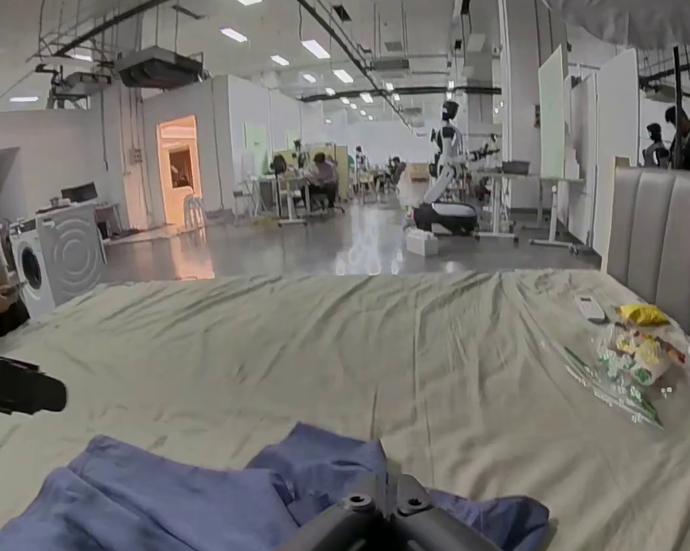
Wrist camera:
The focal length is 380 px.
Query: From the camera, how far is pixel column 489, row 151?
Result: 382.6 centimeters
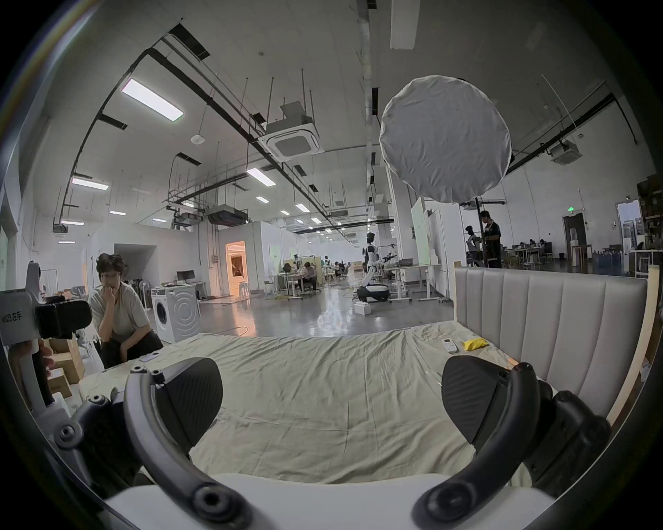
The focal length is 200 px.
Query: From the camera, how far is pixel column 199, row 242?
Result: 703.4 centimeters
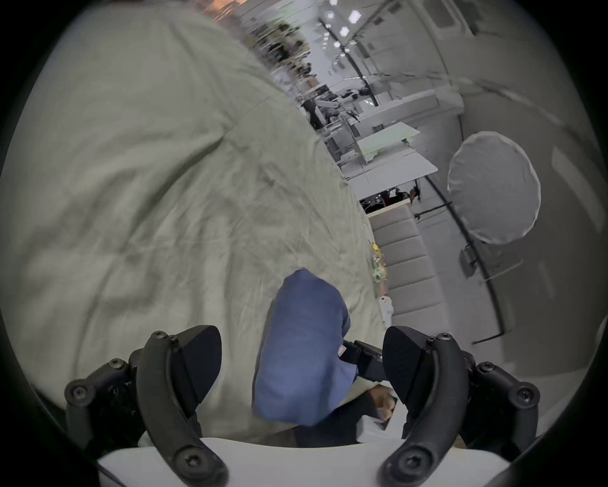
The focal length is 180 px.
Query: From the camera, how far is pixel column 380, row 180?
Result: 291.4 centimeters
